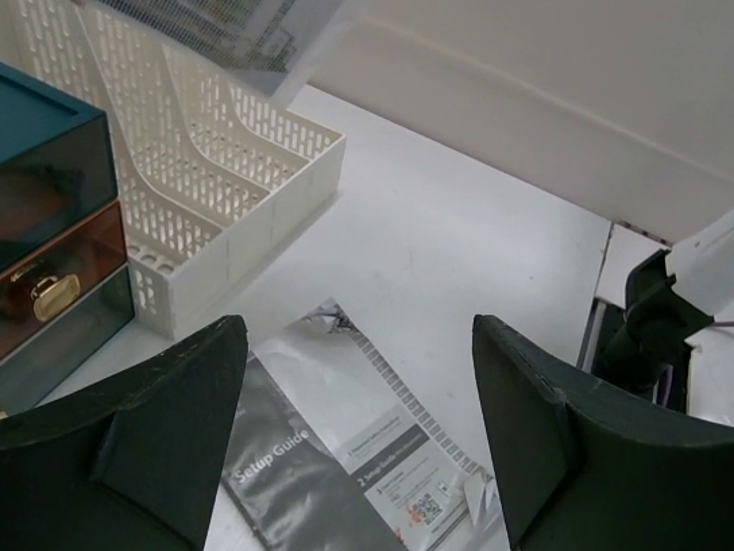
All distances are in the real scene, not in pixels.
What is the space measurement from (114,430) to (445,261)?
0.63m

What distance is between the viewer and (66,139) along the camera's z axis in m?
0.35

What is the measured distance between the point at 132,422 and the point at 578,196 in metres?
0.85

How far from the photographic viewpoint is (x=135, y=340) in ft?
1.69

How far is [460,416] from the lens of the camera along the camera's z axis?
528 mm

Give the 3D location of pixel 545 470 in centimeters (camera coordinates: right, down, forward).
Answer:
(2.9, 3.2, 8.5)

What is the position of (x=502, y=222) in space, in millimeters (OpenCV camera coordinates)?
(199, -78, 770)

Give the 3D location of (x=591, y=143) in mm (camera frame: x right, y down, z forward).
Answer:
(337, -197, 779)

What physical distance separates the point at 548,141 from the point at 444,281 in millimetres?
321

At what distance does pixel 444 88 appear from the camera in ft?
2.75

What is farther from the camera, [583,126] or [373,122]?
[373,122]

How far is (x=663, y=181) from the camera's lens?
2.495 feet

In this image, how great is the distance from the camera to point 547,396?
0.282 feet

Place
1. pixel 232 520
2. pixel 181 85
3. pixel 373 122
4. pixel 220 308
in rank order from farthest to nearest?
1. pixel 373 122
2. pixel 181 85
3. pixel 220 308
4. pixel 232 520

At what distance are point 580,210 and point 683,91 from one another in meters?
0.22

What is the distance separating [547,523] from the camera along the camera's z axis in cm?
8.6

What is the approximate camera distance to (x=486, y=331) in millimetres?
128

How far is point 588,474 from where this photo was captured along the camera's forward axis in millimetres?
69

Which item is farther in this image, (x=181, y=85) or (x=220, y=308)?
(x=181, y=85)

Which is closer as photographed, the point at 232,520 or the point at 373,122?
the point at 232,520

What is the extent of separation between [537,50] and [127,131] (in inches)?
22.03

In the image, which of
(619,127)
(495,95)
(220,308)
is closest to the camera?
(220,308)

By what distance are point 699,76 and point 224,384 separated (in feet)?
2.51
